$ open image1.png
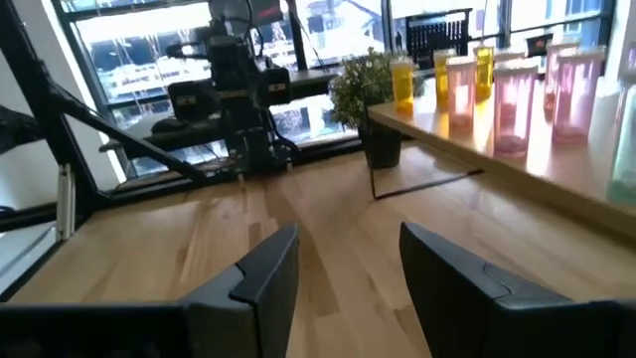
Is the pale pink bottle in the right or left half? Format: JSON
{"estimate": "right"}
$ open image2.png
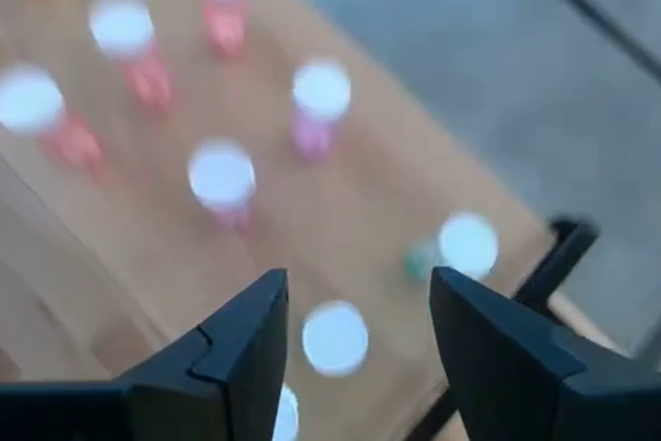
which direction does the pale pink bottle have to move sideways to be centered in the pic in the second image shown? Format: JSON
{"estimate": "right"}
